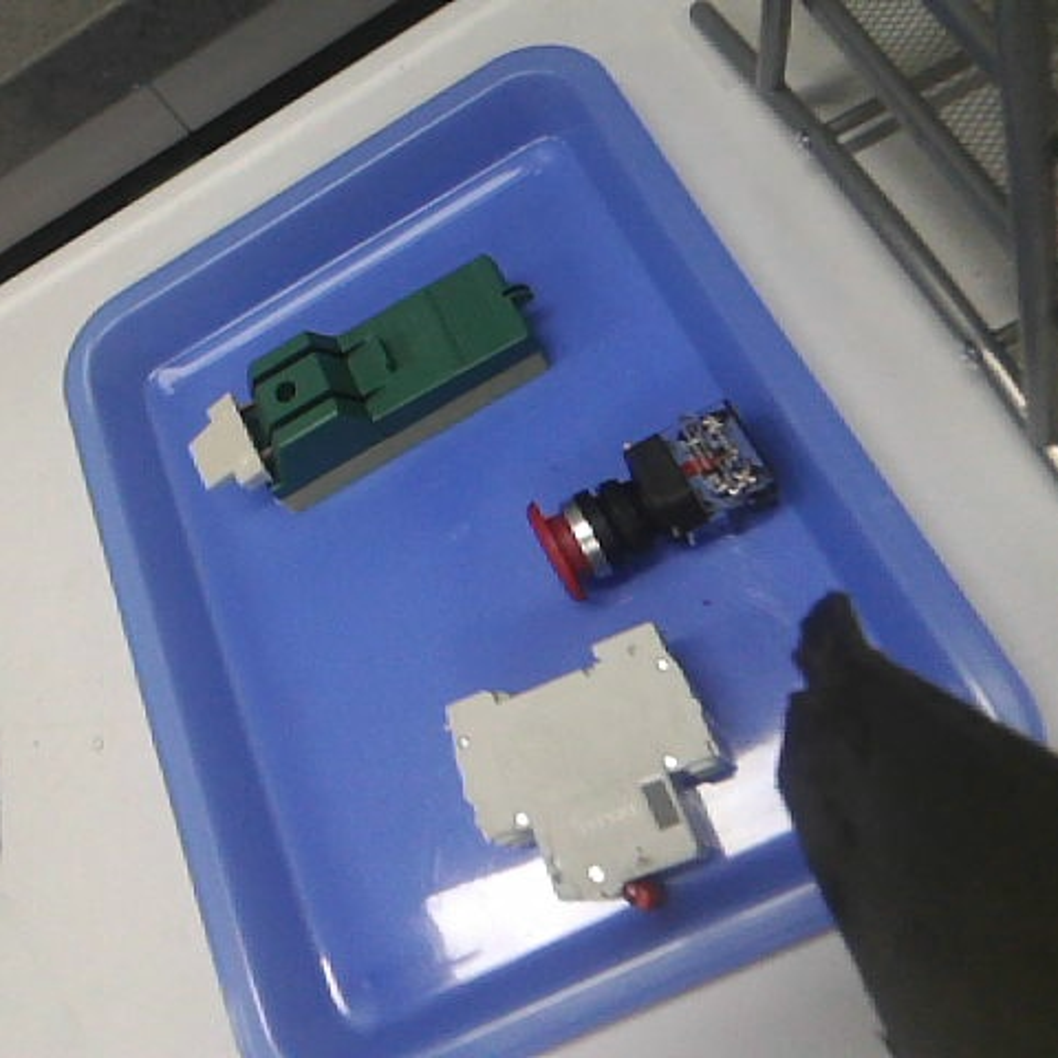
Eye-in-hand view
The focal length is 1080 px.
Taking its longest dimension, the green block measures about 11.7 centimetres.
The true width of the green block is 4.9 centimetres.
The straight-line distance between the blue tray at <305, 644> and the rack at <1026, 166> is 28.0 centimetres.
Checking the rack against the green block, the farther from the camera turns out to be the green block.
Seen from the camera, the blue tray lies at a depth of 41.8 centimetres.
